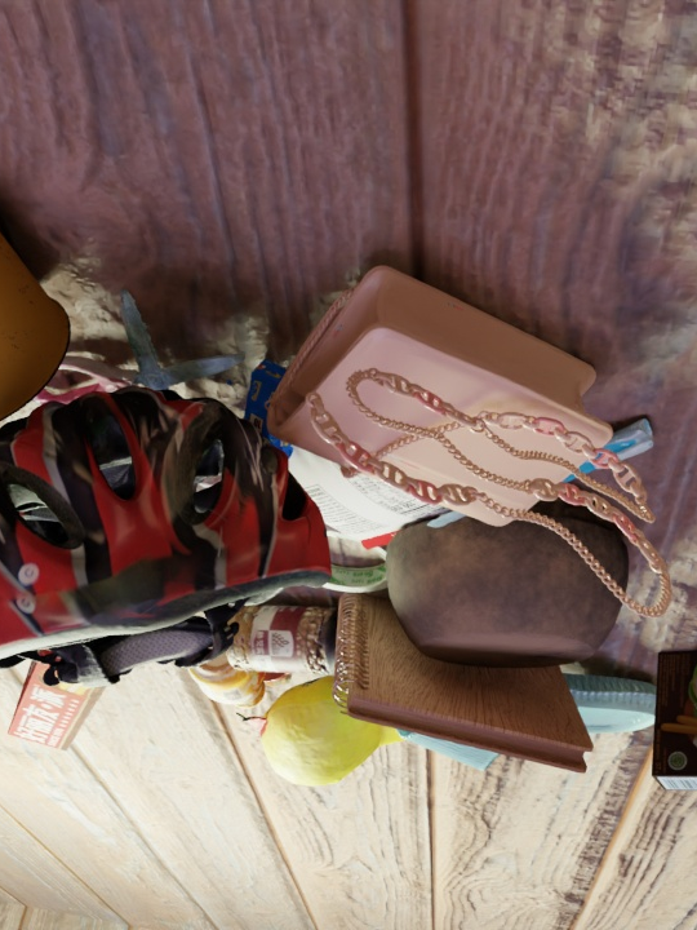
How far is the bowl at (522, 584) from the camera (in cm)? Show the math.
Opposite edges: (387, 578), (628, 578)
Real span ≈ 16.1 cm
Span in the image = 628 - 387 = 241 px
Focal length ≈ 1180 px
Distance = focal length · real span / span in the image = 1180 · 16.1 / 241 = 78.8 cm
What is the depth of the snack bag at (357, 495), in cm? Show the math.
Opposite edges: (287, 450), (447, 511)
Real span ≈ 10.8 cm
Span in the image = √((447 - 287)² + (511 - 450)²) = 171 px
Distance = focal length · real span / span in the image = 1180 · 10.8 / 171 = 74.5 cm
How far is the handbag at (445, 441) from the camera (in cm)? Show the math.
Opposite edges: (275, 392), (673, 587)
Real span ≈ 22.2 cm
Span in the image = √((673 - 275)² + (587 - 392)²) = 443 px
Distance = focal length · real span / span in the image = 1180 · 22.2 / 443 = 59.1 cm
